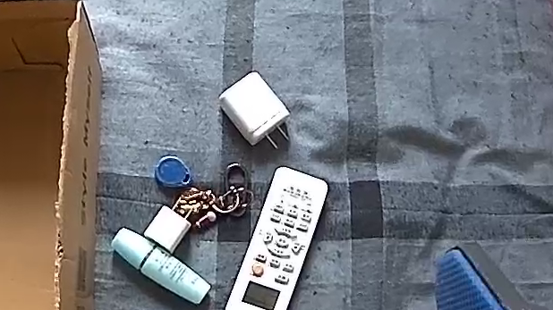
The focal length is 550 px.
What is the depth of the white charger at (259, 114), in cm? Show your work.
Actual size ≈ 5.5 cm
Opposite edges: (234, 83), (273, 132)
Apparent size = √((273 - 234)² + (132 - 83)²) = 63 px
Distance = focal length · actual size / apparent size = 550 · 5.5 / 63 = 48.0 cm
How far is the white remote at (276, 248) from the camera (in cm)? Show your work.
Actual size ≈ 4.7 cm
Opposite edges: (251, 239), (304, 258)
Apparent size = √((304 - 251)² + (258 - 239)²) = 56 px
Distance = focal length · actual size / apparent size = 550 · 4.7 / 56 = 46.2 cm
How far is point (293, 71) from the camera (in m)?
0.51
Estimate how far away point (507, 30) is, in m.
0.53
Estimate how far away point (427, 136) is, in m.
0.48
